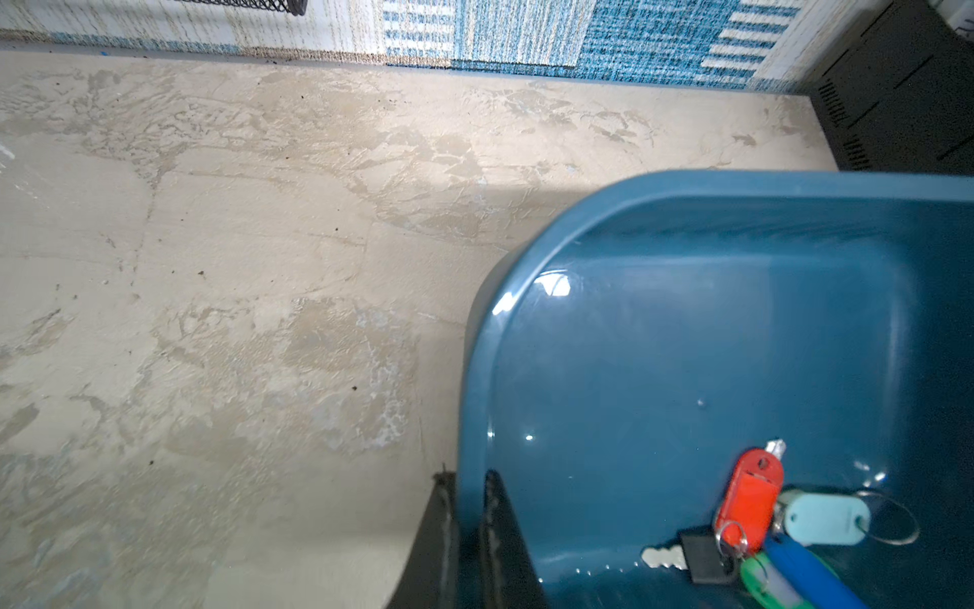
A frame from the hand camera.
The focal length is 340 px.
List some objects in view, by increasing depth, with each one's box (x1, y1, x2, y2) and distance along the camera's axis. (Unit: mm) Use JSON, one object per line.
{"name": "green key tag", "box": [740, 552, 815, 609], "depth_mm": 144}
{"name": "red key tag", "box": [713, 440, 785, 555], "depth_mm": 148}
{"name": "light teal key tag", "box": [773, 489, 919, 546], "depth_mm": 149}
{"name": "blue white woven rug", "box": [0, 0, 884, 91], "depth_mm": 354}

